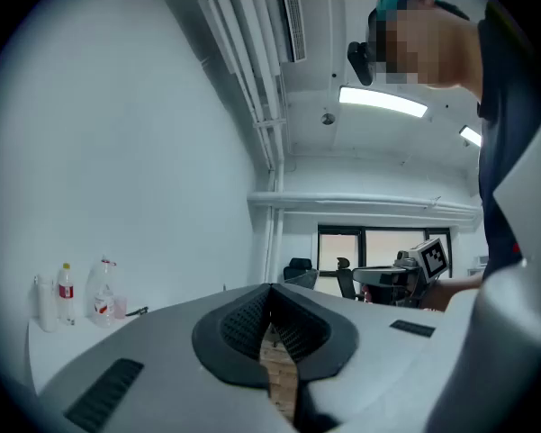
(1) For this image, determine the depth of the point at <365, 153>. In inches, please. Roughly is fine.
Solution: about 96 in
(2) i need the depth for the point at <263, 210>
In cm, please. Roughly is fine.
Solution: about 255 cm
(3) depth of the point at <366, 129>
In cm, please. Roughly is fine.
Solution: about 193 cm
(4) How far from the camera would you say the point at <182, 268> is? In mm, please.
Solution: about 896 mm
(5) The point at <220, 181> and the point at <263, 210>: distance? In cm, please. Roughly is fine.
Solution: about 126 cm
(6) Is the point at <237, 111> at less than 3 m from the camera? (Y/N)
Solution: Y
